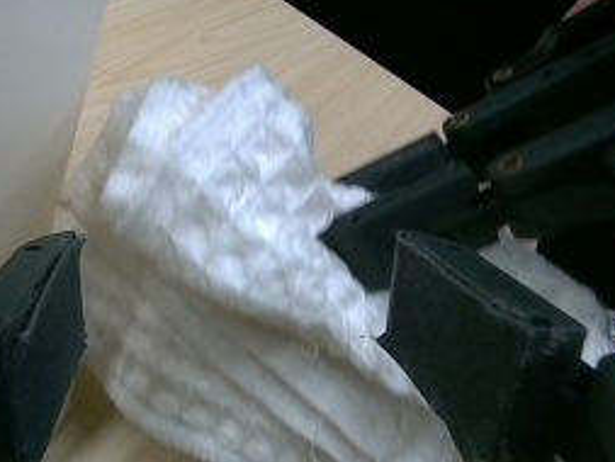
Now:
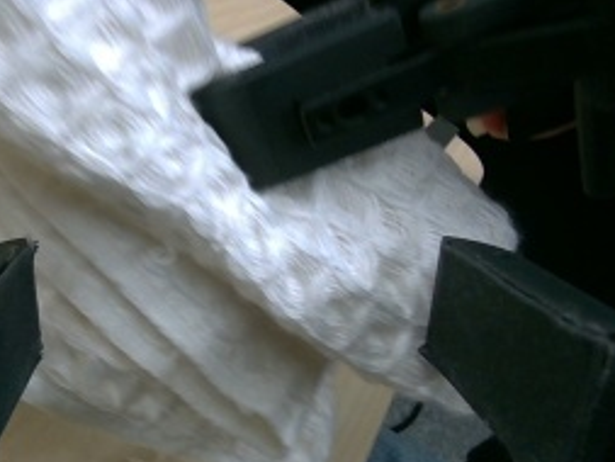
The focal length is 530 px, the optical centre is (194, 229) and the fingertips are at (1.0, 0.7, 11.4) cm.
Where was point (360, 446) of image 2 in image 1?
out of view
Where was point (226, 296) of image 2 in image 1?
[356, 381]
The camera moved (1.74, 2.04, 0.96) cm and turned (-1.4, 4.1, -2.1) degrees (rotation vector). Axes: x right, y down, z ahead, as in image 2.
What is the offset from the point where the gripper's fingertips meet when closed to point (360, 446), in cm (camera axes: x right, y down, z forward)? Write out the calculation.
Same point in image 1: out of view, so can't triangulate
Depth ≈ 21.1 cm
Right of the camera = (x - centre x) * depth / focal length = (360 - 194) * 21.1 / 530 = 6.6 cm
Down from the camera = (y - centre y) * depth / focal length = (446 - 229) * 21.1 / 530 = 8.6 cm
Offset = (right, down, depth) - fingertips = (6.6, 8.6, 21.1) - (1.0, 0.7, 11.4) = (5.6, 7.9, 9.7) cm
Would closing now pinch that exact spot? no
